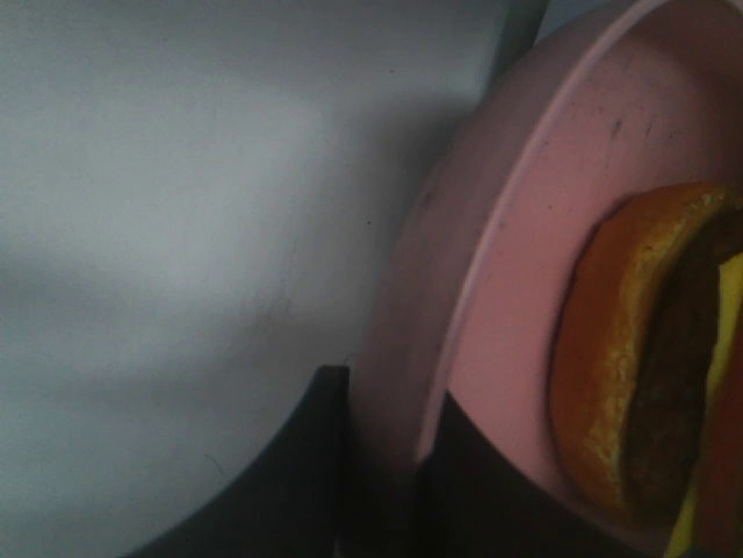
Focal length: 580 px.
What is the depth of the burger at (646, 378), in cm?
15.3
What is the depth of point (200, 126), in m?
0.171
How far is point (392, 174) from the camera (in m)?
0.216
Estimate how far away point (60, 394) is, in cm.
16.2
